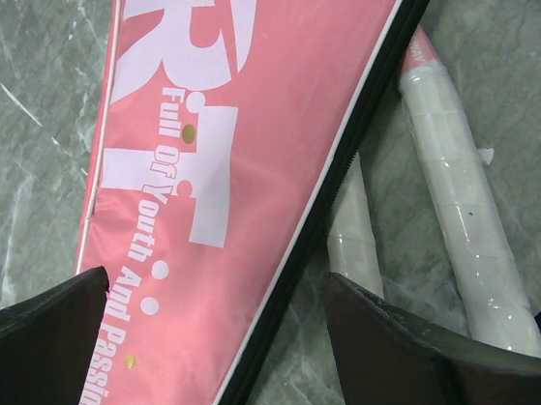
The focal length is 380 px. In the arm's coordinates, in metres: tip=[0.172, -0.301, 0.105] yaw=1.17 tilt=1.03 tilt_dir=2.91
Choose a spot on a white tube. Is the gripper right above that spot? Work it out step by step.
White tube: pixel (500, 321)
Spot straight below the gripper: (251, 280)
Offset right in the picture ≈ 0.121 m
Offset up in the picture ≈ -0.018 m
Picture right, in the arm's axes = (cos(yaw), sin(yaw)) = (cos(1.17), sin(1.17)) = (0.390, 0.921)
Picture up, in the arm's axes = (-sin(yaw), cos(yaw)) = (-0.921, 0.390)
Move = offset right × picture right + offset up × picture up = 0.121 × (0.390, 0.921) + (-0.018) × (-0.921, 0.390) = (0.064, 0.104) m
Target = tip + move = (0.172, -0.301) + (0.064, 0.104) = (0.236, -0.197) m
Length of the move = √(0.064² + 0.104²) = 0.122 m
Lined up (within 0.02 m)? 0.122 ≥ 0.02, so no
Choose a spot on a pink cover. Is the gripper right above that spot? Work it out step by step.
Pink cover: pixel (229, 96)
Spot straight below the gripper: (251, 280)
Offset right in the picture ≈ -0.011 m
Offset up in the picture ≈ 0.106 m
Picture right, in the arm's axes = (cos(yaw), sin(yaw)) = (cos(1.17), sin(1.17)) = (0.390, 0.921)
Picture up, in the arm's axes = (-sin(yaw), cos(yaw)) = (-0.921, 0.390)
Move = offset right × picture right + offset up × picture up = -0.011 × (0.390, 0.921) + 0.106 × (-0.921, 0.390) = (-0.102, 0.031) m
Target = tip + move = (0.172, -0.301) + (-0.102, 0.031) = (0.070, -0.270) m
Length of the move = √((-0.102)² + 0.031²) = 0.107 m
Lined up (within 0.02 m)? 0.107 ≥ 0.02, so no
